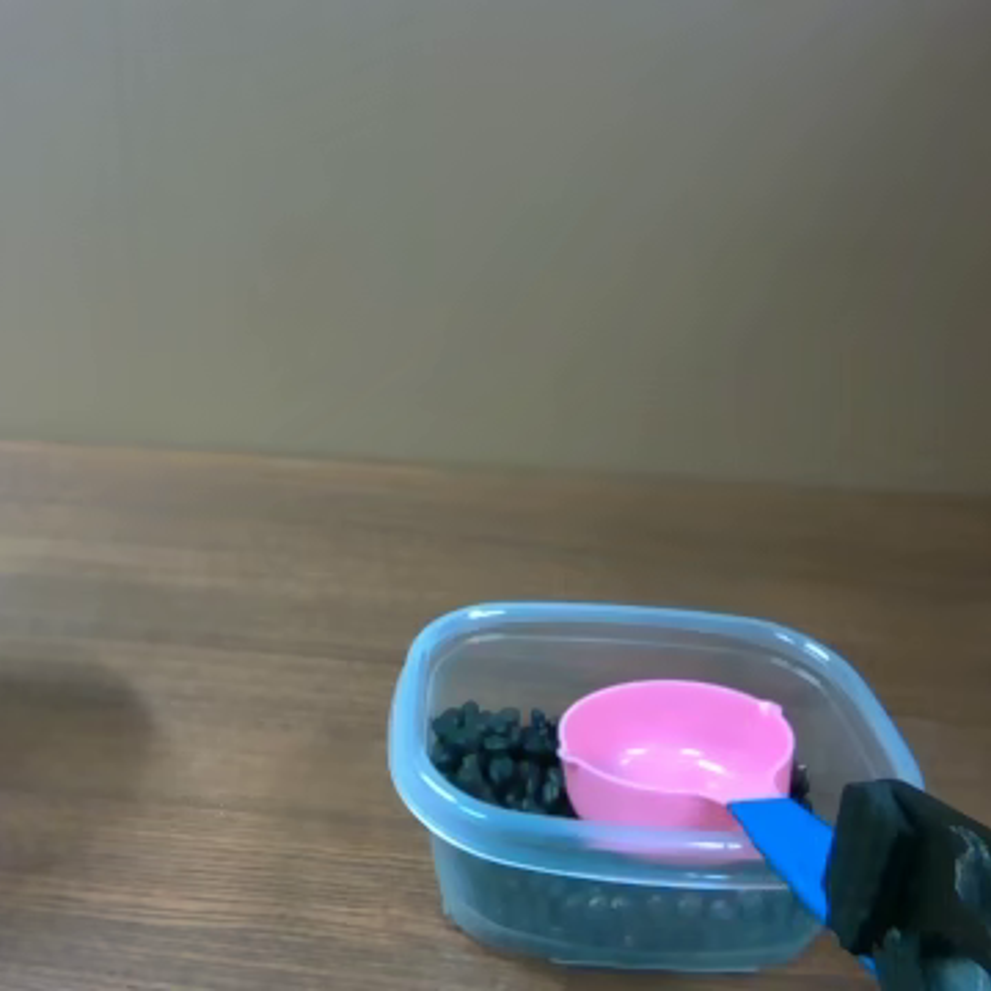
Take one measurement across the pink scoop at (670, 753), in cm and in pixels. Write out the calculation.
True span ≈ 7.3 cm
Edge pixels: (561, 747), (792, 761)
Span in pixels = √((792 − 561)² + (761 − 747)²) = 231 px
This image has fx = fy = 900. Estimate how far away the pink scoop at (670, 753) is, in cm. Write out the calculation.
Distance = focal length × true span ÷ span in pixels = 900 × 7.3 ÷ 231 = 28.4 cm
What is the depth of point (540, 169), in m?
0.558
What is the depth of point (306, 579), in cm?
49.2
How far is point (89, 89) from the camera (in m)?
0.549
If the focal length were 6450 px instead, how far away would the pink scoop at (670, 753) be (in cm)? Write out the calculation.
Distance = focal length × true span ÷ span in pixels = 6450 × 7.3 ÷ 231 = 203.8 cm
